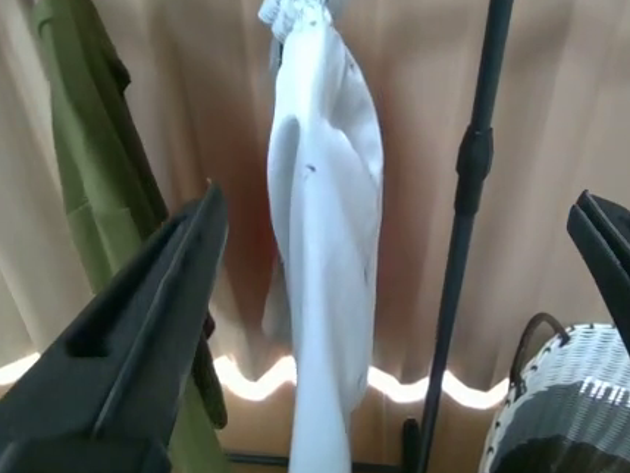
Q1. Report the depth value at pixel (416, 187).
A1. Roughly 78.8 centimeters.

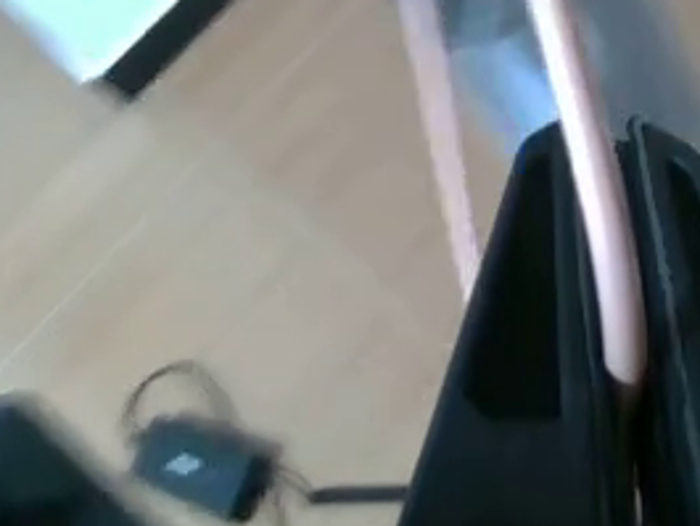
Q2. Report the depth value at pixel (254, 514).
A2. Roughly 130.7 centimeters.

